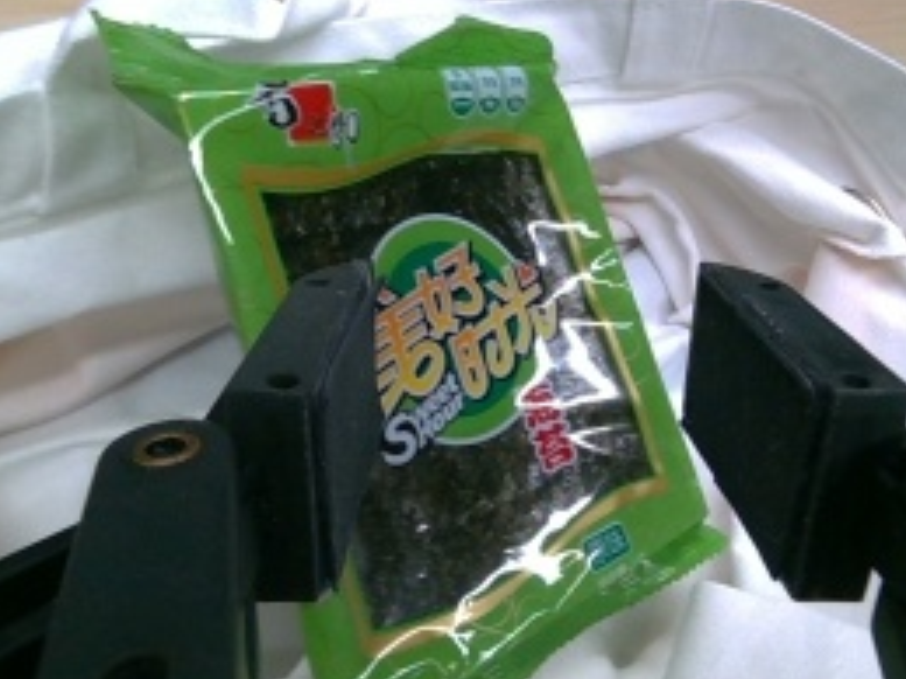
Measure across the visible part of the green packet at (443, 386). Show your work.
Physical span ≈ 12.9 cm
Endpoints: (341, 63), (533, 671)
Span in pixels = √((533 − 341)² + (671 − 63)²) = 638 px
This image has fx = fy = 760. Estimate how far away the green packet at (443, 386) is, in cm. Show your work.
Distance from the camera = focal length × physical span / span in pixels = 760 × 12.9 / 638 = 15.4 cm
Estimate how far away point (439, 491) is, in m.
0.153
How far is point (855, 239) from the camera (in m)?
0.220
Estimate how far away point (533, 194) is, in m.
0.182
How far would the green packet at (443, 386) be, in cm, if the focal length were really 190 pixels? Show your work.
Distance from the camera = focal length × physical span / span in pixels = 190 × 12.9 / 638 = 3.8 cm
